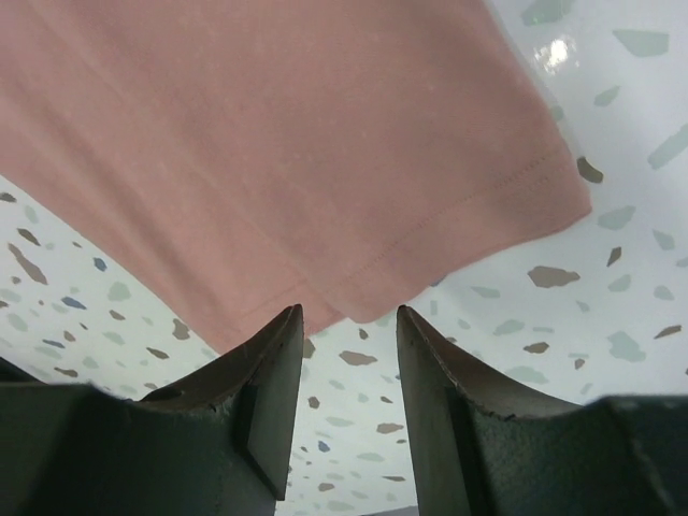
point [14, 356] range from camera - 322 millimetres
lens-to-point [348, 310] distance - 230 millimetres
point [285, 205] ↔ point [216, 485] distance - 148 millimetres
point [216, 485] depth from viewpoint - 63 millimetres
